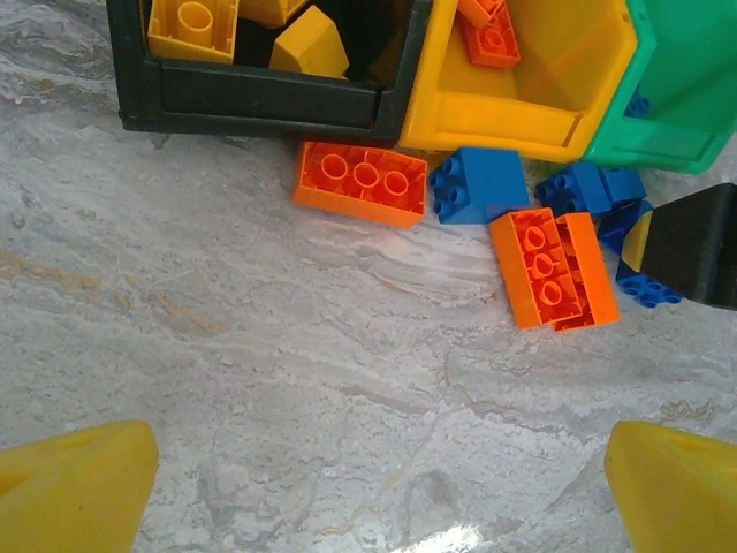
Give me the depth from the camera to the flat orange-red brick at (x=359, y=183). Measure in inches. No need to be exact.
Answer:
Its depth is about 9 in.
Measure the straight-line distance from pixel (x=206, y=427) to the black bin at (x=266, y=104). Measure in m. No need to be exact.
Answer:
About 0.14 m, straight-line.
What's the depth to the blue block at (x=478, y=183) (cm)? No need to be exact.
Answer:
That's 23 cm.
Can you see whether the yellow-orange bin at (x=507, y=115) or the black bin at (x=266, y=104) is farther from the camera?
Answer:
the yellow-orange bin
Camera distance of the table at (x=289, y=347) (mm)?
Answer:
The table at (x=289, y=347) sits about 207 mm away.
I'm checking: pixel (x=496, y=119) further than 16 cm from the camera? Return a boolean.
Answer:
True
